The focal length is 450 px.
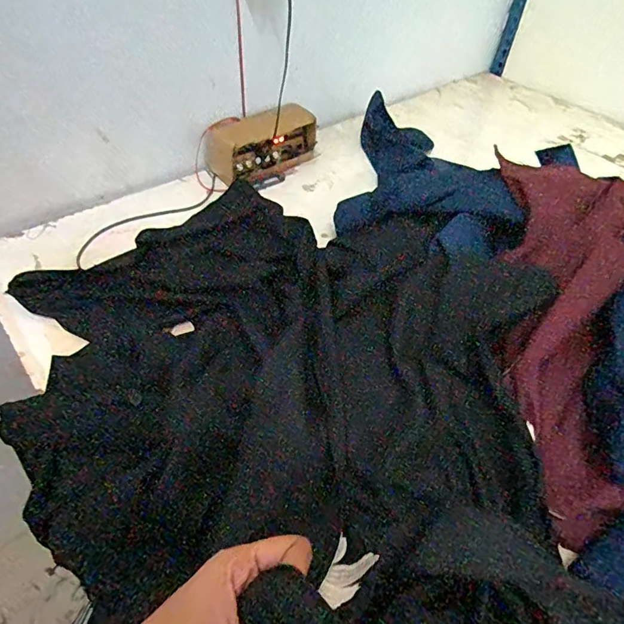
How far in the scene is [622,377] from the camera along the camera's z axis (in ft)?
1.302

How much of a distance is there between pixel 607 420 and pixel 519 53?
100.9cm

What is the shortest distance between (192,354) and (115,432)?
0.389 ft

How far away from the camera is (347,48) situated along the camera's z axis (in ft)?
2.834

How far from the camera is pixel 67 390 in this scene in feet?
1.491

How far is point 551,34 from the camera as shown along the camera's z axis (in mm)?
1033

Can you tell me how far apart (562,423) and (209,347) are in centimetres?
38.0

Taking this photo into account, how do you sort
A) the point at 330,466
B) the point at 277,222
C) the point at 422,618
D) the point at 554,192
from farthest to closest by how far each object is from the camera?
1. the point at 277,222
2. the point at 554,192
3. the point at 330,466
4. the point at 422,618

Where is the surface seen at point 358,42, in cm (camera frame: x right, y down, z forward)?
(8.9, -51.9, 87.2)

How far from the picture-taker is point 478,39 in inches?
41.21

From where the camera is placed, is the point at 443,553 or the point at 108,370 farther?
the point at 108,370

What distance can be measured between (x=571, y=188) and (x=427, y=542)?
1.370 ft

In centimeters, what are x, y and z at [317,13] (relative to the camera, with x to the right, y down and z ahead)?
(0.9, -51.3, 77.7)

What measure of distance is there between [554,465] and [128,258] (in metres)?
0.544

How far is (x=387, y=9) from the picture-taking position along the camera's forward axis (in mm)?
866

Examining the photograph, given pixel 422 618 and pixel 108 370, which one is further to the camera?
pixel 108 370

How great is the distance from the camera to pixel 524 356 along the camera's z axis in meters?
0.432

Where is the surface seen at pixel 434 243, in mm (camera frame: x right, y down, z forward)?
(147, -82, 540)

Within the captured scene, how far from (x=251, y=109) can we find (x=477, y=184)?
41.4 centimetres

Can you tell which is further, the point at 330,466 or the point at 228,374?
the point at 228,374

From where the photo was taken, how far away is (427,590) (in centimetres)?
38.6

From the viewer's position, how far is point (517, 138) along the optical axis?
3.020 feet

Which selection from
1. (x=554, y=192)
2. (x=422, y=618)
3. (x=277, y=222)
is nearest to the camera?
(x=422, y=618)
